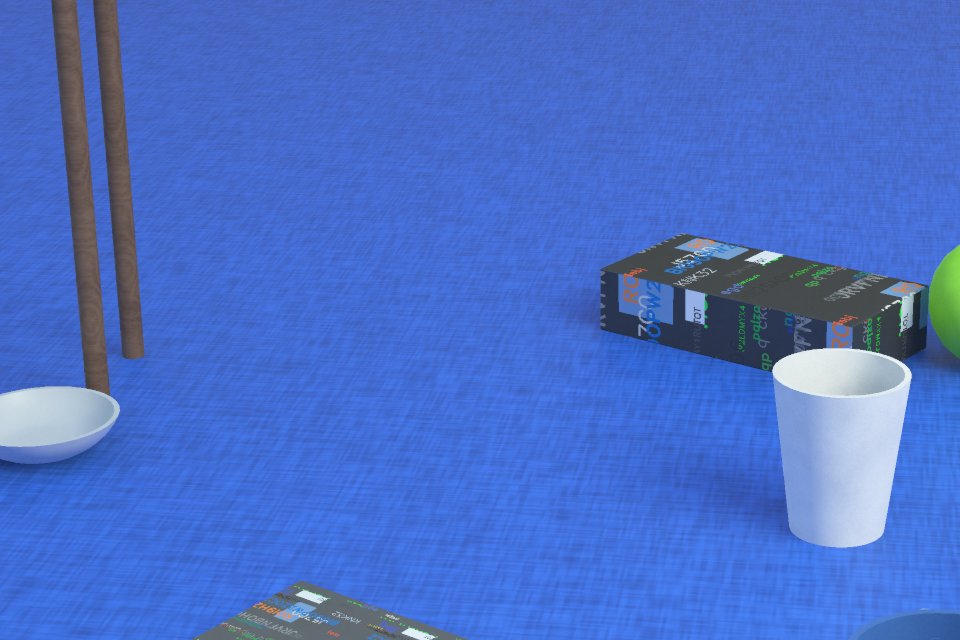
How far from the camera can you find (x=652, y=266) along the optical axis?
138.9cm

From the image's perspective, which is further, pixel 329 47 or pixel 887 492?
pixel 329 47

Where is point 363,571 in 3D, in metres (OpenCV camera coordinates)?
(-0.057, 0.122, 1.091)

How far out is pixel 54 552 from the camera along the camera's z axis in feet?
3.673

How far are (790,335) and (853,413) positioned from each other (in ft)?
0.797

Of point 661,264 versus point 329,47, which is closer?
point 661,264

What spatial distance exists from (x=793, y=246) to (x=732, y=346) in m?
0.230

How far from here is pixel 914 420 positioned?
125.3cm

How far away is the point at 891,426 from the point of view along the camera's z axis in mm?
1083

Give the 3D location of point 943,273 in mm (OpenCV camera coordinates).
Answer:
(269, -27, 1307)

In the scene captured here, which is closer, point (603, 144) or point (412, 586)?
point (412, 586)

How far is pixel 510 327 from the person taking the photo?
141.0 centimetres

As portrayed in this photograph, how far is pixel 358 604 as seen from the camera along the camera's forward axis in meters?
1.030

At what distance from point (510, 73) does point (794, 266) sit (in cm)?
70.5

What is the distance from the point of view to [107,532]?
1140 mm

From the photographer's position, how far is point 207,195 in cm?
169.9

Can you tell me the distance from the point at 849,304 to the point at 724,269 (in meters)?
0.095

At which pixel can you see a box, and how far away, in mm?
[757,303], 1321 mm
